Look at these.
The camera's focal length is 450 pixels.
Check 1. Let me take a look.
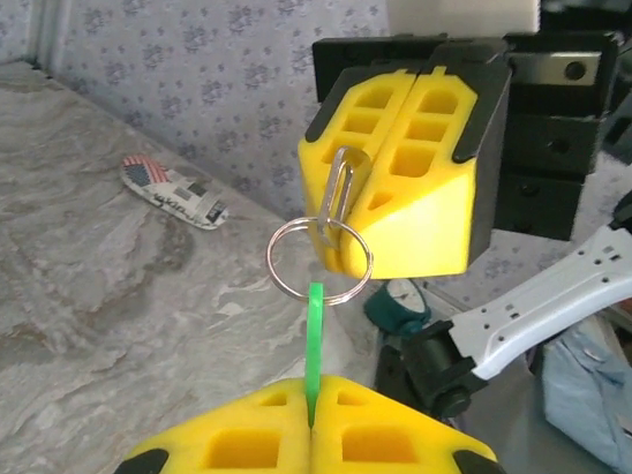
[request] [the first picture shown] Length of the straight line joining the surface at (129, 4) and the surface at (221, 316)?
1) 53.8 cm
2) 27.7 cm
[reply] 1
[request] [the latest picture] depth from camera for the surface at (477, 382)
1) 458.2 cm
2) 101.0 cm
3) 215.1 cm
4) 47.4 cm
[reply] 4
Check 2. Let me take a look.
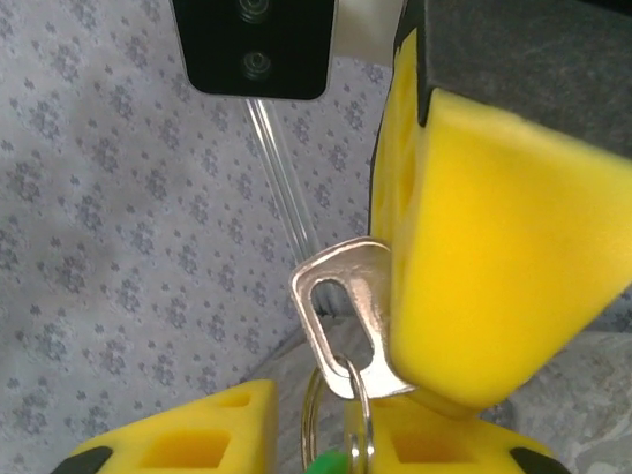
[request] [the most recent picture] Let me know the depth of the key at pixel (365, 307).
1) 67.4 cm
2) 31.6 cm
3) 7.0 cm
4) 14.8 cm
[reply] 3
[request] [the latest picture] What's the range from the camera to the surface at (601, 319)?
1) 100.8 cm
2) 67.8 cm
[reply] 2
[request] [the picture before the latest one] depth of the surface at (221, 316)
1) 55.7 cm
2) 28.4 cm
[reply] 1
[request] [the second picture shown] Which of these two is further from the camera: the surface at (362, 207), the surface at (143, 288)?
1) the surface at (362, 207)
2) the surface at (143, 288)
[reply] 1
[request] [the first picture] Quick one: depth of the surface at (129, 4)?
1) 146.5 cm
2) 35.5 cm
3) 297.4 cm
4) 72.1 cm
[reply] 4
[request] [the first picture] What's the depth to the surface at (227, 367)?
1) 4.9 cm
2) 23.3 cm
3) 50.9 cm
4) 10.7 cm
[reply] 3
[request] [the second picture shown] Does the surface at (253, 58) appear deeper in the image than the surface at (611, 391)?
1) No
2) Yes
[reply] 1
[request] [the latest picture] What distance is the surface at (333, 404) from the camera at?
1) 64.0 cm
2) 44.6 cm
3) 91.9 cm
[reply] 1
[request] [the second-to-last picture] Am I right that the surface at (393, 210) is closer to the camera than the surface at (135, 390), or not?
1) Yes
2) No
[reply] 1
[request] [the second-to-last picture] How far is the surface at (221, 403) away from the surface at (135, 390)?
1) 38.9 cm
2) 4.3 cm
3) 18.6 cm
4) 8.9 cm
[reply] 4
